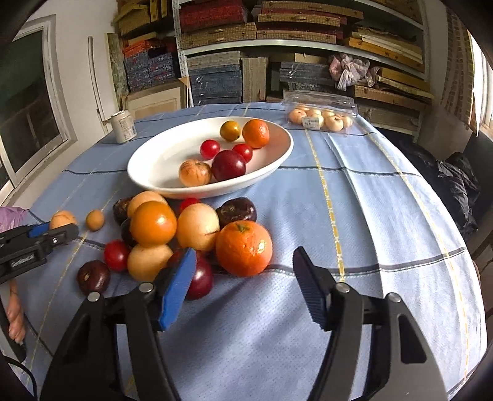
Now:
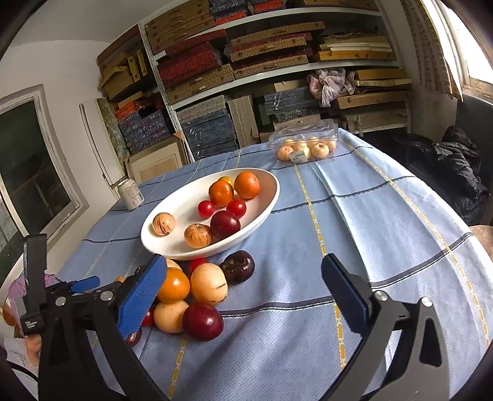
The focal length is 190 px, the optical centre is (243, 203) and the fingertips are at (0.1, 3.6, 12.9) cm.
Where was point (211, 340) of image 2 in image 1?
[197, 299]
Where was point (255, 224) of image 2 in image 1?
[261, 174]
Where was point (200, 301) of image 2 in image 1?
[185, 249]
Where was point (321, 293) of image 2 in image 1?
[328, 263]
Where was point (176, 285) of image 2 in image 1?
[160, 224]
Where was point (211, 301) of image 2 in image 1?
[198, 250]
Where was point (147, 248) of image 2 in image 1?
[133, 180]
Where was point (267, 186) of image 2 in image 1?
[279, 140]
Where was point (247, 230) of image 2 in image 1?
[251, 178]
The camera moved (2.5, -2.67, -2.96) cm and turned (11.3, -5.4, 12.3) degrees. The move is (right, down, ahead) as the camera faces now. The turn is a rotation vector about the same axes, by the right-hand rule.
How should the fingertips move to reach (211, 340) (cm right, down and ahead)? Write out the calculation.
In image 1: (197, 299)
Lens distortion: too large to triangulate
Depth: about 14.4 cm
Right of the camera: about -3.0 cm
Down from the camera: about 13.0 cm
From the fingertips = (right, down, depth) - fingertips = (-3.0, 13.0, 14.4) - (0.1, 3.6, 12.9) = (-3.1, 9.4, 1.5) cm
Between the fingers? no
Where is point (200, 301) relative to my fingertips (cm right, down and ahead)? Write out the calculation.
In image 1: (185, 249)
Lens distortion: too large to triangulate
Depth: about 17.6 cm
Right of the camera: about -4.5 cm
Down from the camera: about 10.3 cm
From the fingertips = (right, down, depth) - fingertips = (-4.5, 10.3, 17.6) - (0.1, 3.6, 12.9) = (-4.6, 6.7, 4.7) cm
Between the fingers? no
